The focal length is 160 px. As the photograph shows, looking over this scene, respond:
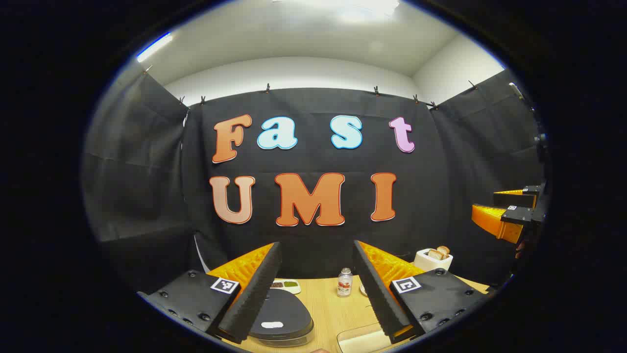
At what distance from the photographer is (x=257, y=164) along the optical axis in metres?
0.813

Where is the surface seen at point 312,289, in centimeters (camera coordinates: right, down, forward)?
(-0.6, 64.1, 60.9)

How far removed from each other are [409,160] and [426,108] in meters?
0.536

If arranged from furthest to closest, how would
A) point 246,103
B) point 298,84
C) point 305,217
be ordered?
point 298,84
point 246,103
point 305,217

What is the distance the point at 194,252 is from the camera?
2.466ft

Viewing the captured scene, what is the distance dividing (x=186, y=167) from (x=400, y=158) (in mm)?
1353

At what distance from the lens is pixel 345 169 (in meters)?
0.793

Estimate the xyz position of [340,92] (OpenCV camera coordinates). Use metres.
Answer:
(0.175, -0.632, 0.872)

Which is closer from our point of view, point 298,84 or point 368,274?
point 368,274

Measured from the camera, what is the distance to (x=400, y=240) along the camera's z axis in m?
0.699

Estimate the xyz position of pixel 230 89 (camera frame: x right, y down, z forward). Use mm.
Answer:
(-664, -812, 943)

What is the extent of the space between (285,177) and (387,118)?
72.0cm

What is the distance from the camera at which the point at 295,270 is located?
75.3cm

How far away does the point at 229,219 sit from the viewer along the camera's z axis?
0.793 m

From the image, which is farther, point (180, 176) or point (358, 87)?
point (358, 87)

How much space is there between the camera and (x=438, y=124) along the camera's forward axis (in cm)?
77.8

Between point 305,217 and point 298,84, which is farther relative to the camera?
point 298,84

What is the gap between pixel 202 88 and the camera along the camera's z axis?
0.903m

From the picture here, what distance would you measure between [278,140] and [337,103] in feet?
1.462

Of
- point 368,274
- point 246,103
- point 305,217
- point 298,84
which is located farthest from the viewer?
point 298,84

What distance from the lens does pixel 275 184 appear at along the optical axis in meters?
0.795

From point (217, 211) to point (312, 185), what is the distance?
1.970 ft

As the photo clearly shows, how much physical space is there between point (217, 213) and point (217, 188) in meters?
0.169
